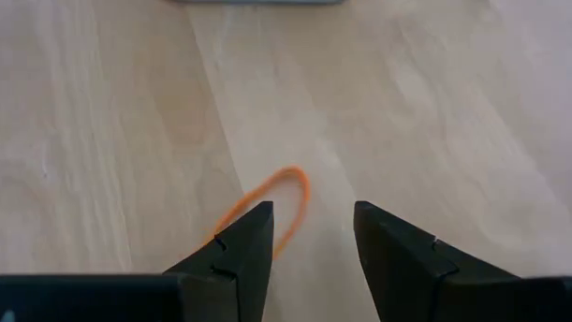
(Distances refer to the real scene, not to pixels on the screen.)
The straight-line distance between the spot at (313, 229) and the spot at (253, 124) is 0.057 meters.
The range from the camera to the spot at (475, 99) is 0.166 meters.
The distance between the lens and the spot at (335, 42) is 0.172 meters.
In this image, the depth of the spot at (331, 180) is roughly 0.138 meters.
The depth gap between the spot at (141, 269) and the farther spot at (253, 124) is 0.030 meters.
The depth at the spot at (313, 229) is 0.128 meters.
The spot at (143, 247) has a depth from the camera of 0.118 meters.
